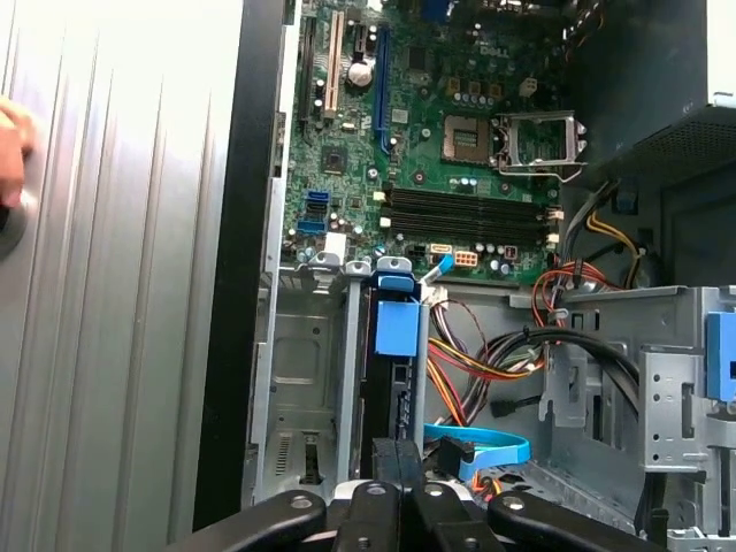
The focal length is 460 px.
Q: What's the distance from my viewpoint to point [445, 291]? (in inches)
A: Approx. 14.8in
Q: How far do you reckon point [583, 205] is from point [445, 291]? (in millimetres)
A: Approx. 145mm
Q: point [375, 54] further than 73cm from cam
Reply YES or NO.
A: NO
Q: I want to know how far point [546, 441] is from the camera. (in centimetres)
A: Approx. 38.2cm
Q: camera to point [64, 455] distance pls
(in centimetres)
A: Approx. 34.1cm
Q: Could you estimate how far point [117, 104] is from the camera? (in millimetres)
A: Approx. 368mm
